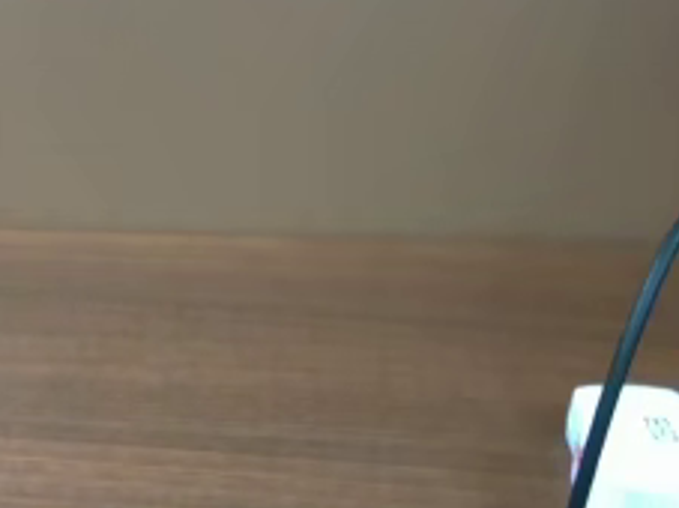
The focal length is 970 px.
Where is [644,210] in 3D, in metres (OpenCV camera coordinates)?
(0.192, -0.028, 0.652)

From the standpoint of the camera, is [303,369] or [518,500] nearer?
[518,500]

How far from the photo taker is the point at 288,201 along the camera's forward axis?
0.638m

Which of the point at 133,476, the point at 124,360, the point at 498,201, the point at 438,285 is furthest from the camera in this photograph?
the point at 498,201

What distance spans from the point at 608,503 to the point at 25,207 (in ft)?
1.396

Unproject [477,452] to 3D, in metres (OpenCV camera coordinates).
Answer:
(0.058, 0.087, 0.435)

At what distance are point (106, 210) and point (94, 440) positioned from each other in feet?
0.802

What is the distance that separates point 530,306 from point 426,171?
0.119 metres

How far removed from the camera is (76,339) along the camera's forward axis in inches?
19.93

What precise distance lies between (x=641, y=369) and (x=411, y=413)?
0.418 feet

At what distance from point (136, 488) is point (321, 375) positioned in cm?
12.2

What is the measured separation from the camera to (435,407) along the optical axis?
0.465m

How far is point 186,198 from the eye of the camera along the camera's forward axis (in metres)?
0.634

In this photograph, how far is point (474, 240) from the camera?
0.646 m

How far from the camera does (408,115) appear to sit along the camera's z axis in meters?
0.616

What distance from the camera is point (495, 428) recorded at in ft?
1.486

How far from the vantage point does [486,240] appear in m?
0.647

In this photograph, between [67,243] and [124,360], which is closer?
[124,360]

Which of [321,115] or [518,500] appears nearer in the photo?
[518,500]

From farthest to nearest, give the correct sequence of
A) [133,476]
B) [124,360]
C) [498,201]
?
1. [498,201]
2. [124,360]
3. [133,476]

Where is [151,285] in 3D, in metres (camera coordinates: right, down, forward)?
(-0.113, 0.019, 0.567)

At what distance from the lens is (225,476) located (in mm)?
407

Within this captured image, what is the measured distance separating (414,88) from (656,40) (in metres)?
0.143
